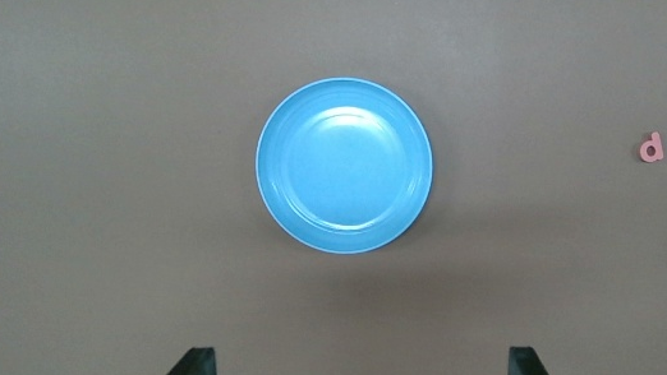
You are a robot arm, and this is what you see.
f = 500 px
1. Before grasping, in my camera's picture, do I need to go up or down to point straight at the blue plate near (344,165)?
Up
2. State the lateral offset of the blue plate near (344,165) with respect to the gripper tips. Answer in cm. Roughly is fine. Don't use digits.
Five centimetres left
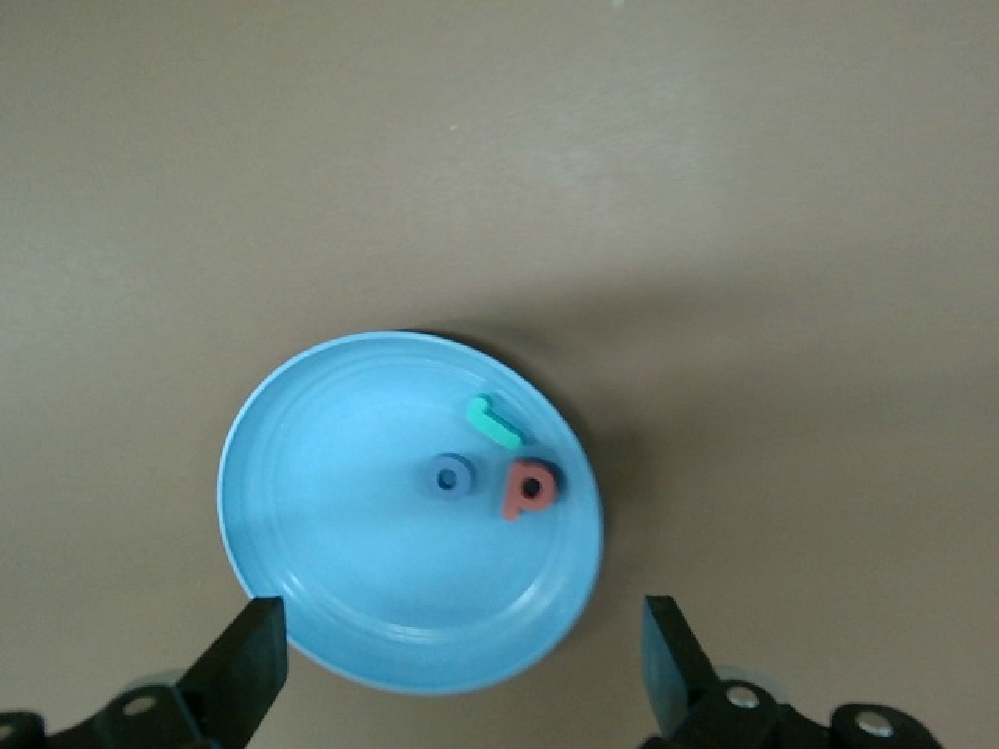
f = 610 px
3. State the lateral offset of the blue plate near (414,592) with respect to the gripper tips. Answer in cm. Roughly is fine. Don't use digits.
Four centimetres left
